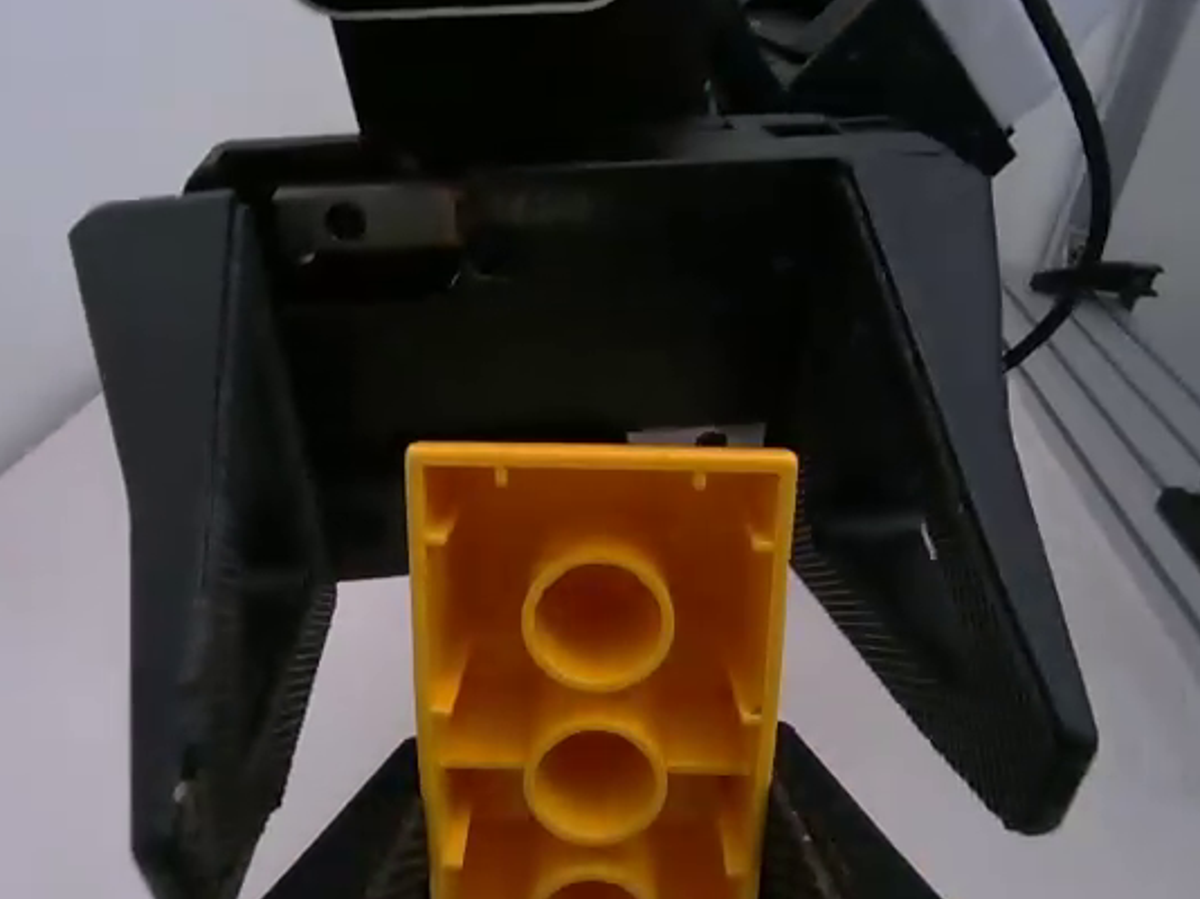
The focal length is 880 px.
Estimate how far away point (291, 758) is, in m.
0.096
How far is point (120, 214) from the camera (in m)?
0.104
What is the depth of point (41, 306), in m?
0.564
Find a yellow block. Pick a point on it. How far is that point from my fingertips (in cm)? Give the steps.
Where the fingertips would meet: at (594, 778), depth ≈ 9.5 cm
Yellow block: at (598, 585), depth ≈ 8.5 cm
Ahead = object depth - fingertip depth = 8.5 - 9.5 = -1.0 cm
Right of the fingertips ≈ 0.0 cm
Down from the fingertips ≈ -2.2 cm
Straight-line distance = sqrt(ahead^2 + right^2 + down^2) = sqrt((-1.0)^2 + 0.0^2 + (-2.2)^2) = 2.4 cm
